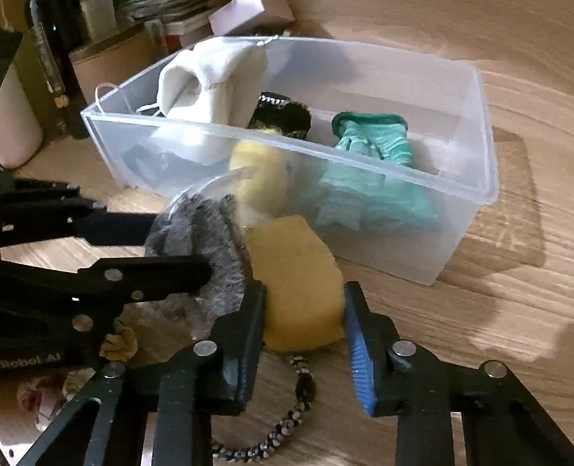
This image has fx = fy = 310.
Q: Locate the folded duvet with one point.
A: I can't tell, because I don't see any folded duvet.
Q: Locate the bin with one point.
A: (483, 185)
